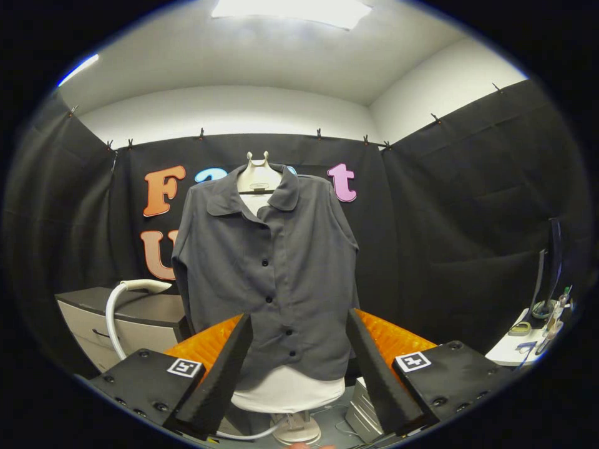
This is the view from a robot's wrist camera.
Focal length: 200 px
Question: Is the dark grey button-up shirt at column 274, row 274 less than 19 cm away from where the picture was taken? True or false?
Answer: false

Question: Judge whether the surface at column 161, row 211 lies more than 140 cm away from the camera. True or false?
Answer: false

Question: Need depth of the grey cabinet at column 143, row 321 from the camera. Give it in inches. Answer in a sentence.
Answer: Measured from the camera, the grey cabinet at column 143, row 321 is 13.3 in away.

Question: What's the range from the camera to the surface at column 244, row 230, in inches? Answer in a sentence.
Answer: From the viewpoint of this photo, the surface at column 244, row 230 is 18.6 in away.

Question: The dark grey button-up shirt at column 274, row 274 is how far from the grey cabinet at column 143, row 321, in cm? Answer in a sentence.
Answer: In the real scene, the grey cabinet at column 143, row 321 and the dark grey button-up shirt at column 274, row 274 are separated by 38.1 cm, point to point.

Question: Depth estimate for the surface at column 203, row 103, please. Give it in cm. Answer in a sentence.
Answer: From where the picture was taken, the surface at column 203, row 103 is about 143.6 cm away.

